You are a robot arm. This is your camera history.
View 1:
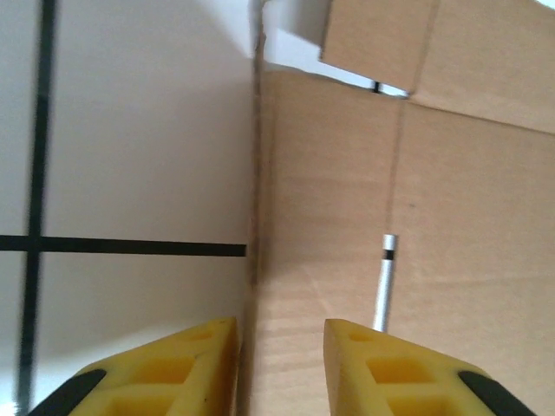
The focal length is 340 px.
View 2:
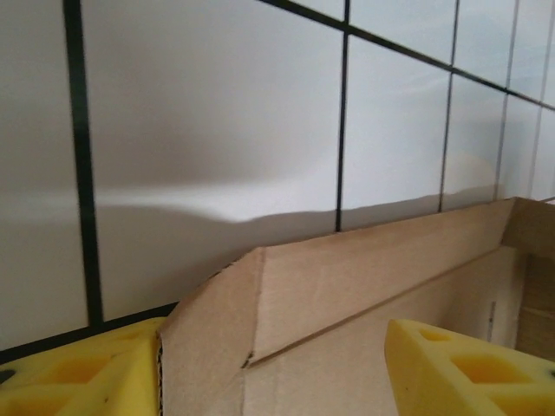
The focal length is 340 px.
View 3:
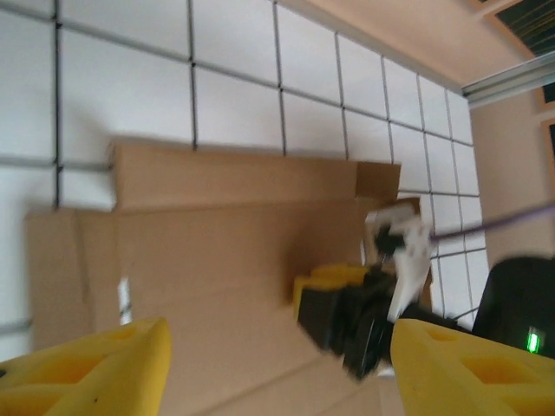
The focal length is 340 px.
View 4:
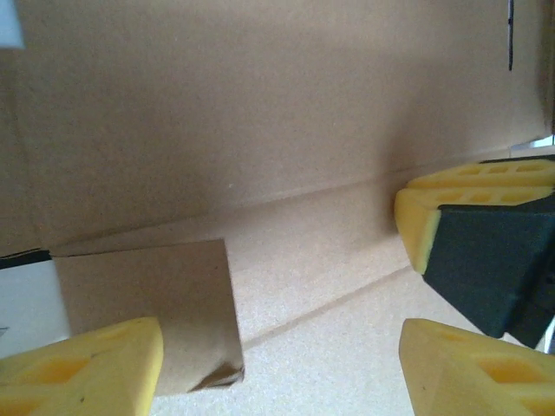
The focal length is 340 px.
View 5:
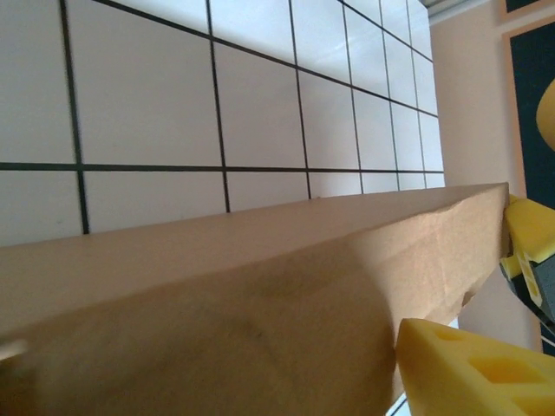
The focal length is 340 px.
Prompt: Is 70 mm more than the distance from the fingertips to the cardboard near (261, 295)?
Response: yes

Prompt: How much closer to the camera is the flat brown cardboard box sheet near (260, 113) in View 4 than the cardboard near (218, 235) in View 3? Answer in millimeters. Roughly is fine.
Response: 166 mm

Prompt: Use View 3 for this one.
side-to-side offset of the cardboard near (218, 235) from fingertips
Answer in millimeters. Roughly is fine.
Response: left 52 mm

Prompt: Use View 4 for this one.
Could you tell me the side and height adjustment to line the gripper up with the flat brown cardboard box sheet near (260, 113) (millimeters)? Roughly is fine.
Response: left 7 mm and up 48 mm

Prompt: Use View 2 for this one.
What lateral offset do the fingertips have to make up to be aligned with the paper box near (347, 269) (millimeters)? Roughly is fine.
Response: right 30 mm

